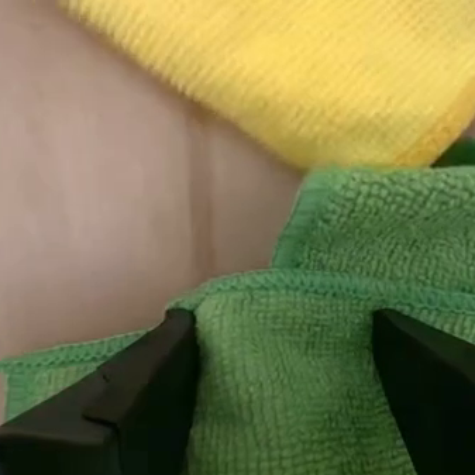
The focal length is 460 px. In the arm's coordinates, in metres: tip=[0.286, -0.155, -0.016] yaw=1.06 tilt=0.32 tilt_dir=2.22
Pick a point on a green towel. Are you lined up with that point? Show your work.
Green towel: at (450, 268)
Spot straight below the gripper: (284, 338)
Error right in the image: about 0.035 m
Error up in the image: about 0.017 m
Image right, in the arm's axes = (cos(yaw), sin(yaw)) = (cos(1.06), sin(1.06)) = (0.489, 0.872)
Image up, in the arm's axes = (-sin(yaw), cos(yaw)) = (-0.872, 0.489)
Move = error right * image right + error up * image up = 0.035 * (0.489, 0.872) + 0.017 * (-0.872, 0.489) = (0.002, 0.039) m
New position = tip + move = (0.286, -0.155) + (0.002, 0.039) = (0.288, -0.116) m
Distance to move = sqrt(0.002^2 + 0.039^2) = 0.039 m
Lined up (within 0.02 m)? 0.039 >= 0.02, so no
